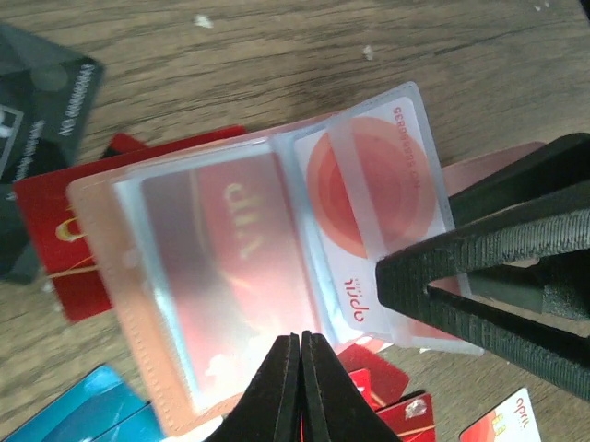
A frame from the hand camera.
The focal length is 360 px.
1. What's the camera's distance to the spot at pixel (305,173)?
14.6 cm
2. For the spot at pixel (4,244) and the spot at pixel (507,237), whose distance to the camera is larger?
The spot at pixel (4,244)
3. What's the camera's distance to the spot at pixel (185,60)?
14.2 cm
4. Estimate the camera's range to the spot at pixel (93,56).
13.1 cm
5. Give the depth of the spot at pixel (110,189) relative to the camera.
13.4 cm
